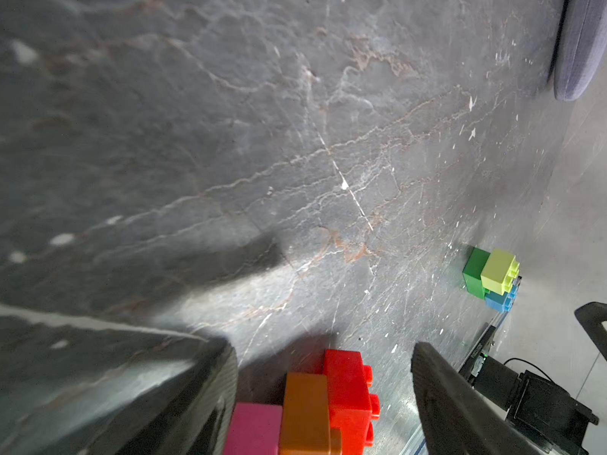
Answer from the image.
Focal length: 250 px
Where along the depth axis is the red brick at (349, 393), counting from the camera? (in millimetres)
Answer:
~117 millimetres
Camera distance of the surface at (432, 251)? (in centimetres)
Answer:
~19.5 centimetres
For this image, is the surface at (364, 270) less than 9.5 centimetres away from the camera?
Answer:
no
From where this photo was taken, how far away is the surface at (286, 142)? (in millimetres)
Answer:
~86 millimetres
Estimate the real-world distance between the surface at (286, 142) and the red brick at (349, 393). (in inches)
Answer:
~4.2 inches
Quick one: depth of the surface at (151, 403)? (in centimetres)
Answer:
~8.6 centimetres
